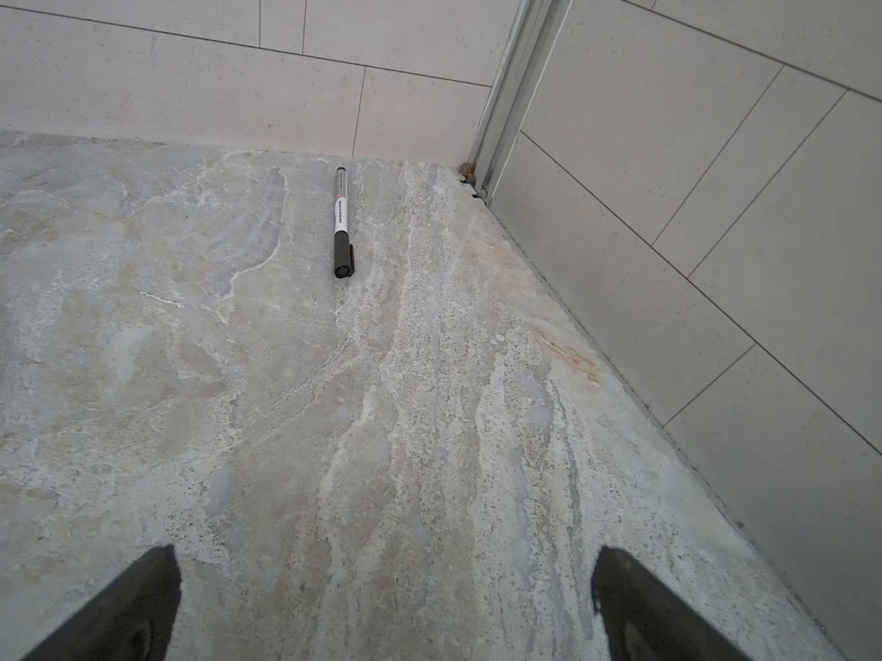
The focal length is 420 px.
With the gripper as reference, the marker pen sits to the left.
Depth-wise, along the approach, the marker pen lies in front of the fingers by 22.3cm.
